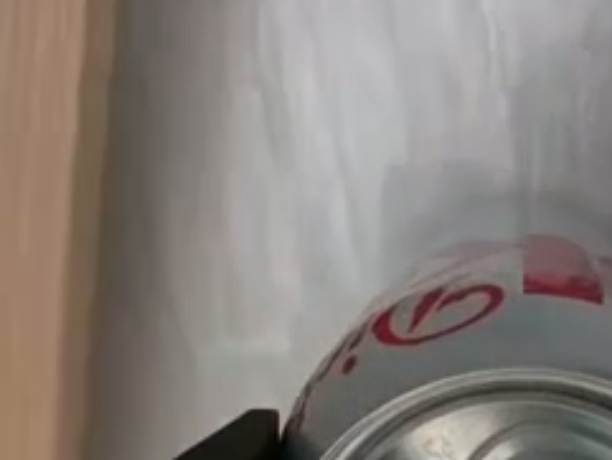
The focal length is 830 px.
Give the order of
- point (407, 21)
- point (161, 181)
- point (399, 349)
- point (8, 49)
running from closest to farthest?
point (399, 349)
point (8, 49)
point (407, 21)
point (161, 181)

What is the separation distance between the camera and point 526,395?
8.0 cm

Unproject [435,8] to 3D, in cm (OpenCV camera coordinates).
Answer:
(3.1, -5.2, 19.8)

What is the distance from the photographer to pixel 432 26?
0.199 meters

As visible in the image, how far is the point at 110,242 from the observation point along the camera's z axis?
0.757 feet

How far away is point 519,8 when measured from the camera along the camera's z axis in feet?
0.633

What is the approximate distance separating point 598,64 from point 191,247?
11.3 cm

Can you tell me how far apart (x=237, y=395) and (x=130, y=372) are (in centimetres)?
3.2

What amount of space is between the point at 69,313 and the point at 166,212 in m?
0.047

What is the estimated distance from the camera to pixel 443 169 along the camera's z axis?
20.3cm

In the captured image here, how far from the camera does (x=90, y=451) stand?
0.792ft

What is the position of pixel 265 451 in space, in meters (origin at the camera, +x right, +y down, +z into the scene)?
(-0.005, 0.026, 0.096)

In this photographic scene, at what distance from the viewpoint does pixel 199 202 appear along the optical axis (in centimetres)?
22.2

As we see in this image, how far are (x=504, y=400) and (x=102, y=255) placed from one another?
0.554 feet

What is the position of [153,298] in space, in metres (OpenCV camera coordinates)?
(-0.041, 0.019, 0.229)

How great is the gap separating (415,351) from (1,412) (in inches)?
5.30

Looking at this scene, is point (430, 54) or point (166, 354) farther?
point (166, 354)

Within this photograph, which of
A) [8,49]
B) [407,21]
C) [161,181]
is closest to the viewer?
[8,49]

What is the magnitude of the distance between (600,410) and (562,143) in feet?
0.411

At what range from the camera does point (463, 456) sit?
82 millimetres

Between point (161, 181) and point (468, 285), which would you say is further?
point (161, 181)

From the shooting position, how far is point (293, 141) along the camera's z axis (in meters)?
0.213

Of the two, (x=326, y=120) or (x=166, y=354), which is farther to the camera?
(x=166, y=354)
